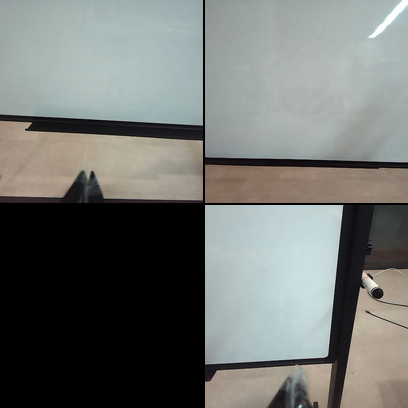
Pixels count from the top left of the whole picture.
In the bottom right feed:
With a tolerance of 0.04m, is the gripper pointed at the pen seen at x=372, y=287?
No
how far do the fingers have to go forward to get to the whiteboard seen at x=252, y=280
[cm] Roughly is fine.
21cm
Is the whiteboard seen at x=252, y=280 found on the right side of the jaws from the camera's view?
No
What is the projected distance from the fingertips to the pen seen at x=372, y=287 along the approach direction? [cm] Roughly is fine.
18cm
